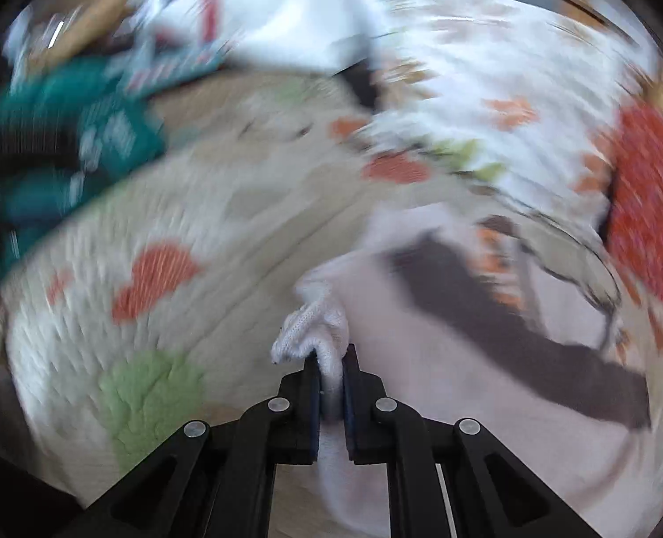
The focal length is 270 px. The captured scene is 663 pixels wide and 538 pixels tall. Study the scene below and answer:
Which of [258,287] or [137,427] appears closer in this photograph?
[137,427]

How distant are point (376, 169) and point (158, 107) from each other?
379mm

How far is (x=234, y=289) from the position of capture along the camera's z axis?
0.197 m

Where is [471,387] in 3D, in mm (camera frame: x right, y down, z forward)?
(87, 73, 141)

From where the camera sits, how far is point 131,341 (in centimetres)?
15.3

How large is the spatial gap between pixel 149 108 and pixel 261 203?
268mm

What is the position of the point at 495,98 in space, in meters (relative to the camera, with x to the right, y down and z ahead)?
(0.233, -0.245, 0.277)

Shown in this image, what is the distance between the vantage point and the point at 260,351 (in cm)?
17.0

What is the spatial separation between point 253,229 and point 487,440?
229 mm

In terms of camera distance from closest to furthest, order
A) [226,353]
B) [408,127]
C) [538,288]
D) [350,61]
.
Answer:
[226,353] → [538,288] → [408,127] → [350,61]

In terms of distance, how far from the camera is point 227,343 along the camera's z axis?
0.556 feet

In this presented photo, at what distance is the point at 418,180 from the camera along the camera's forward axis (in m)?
0.326

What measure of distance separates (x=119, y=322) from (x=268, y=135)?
0.322 metres

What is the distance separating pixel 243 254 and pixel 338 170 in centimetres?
17.0

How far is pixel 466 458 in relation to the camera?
49 millimetres

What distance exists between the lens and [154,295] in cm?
18.1

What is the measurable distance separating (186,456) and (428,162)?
0.410 metres

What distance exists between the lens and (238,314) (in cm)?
18.6

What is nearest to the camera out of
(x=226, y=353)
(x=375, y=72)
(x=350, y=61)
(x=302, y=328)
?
(x=302, y=328)

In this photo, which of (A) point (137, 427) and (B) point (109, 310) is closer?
(A) point (137, 427)

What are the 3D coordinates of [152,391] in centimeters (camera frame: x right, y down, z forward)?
(-11.6, 7.8, 13.4)

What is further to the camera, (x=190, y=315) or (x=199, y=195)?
(x=199, y=195)

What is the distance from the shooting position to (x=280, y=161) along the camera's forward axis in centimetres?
32.0
